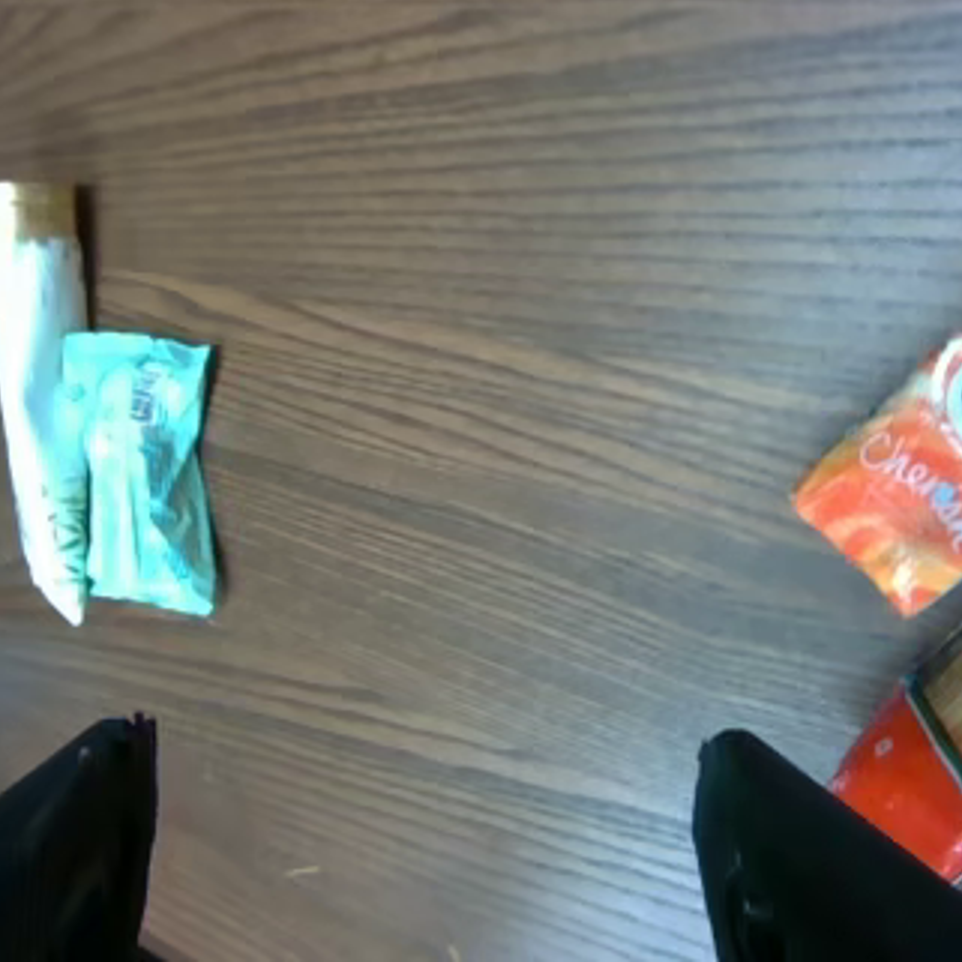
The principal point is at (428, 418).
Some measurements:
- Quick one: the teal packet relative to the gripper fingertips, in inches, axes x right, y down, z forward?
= (-5.3, -2.1, 13.6)
